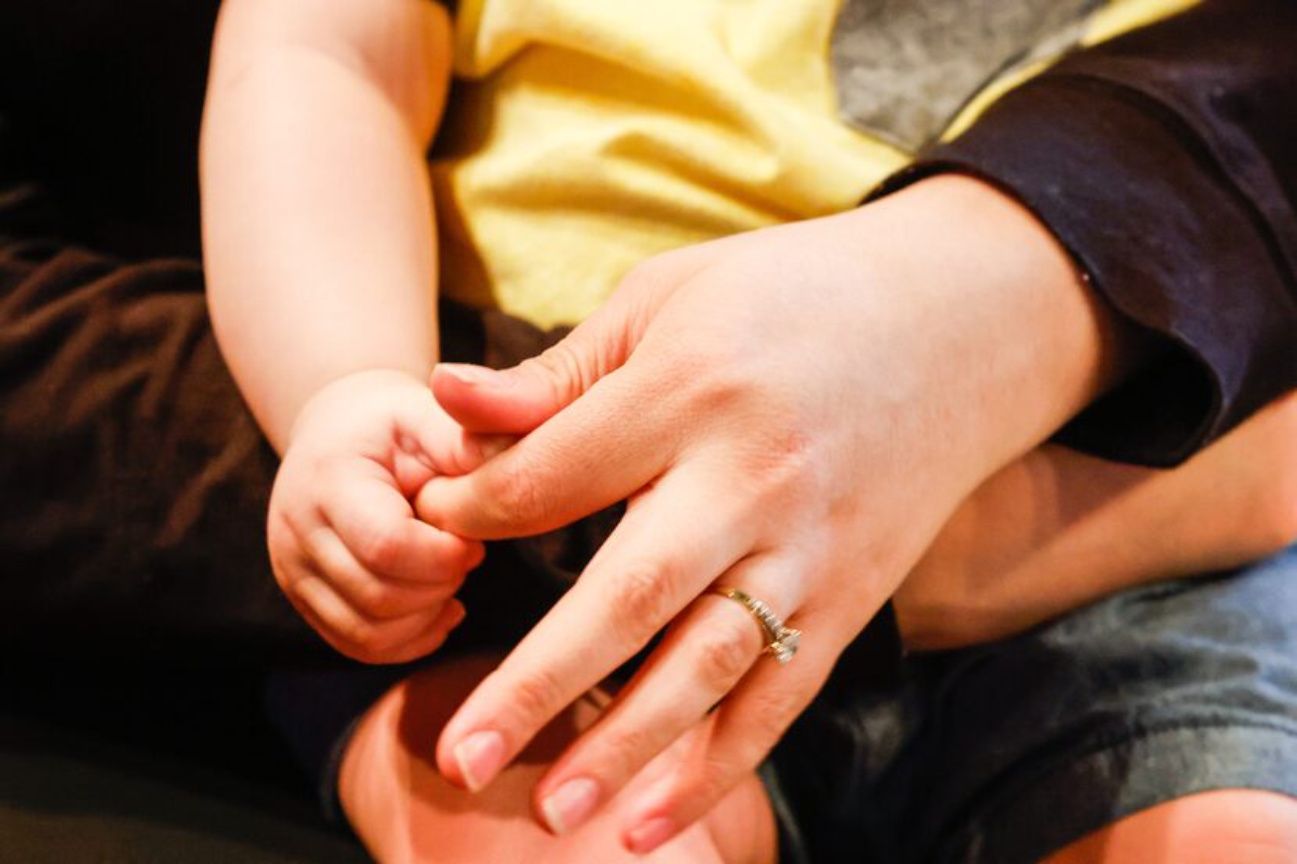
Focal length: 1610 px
Could you tell me how long the diamond ring at [768, 624] is in the real world?
2.0 cm

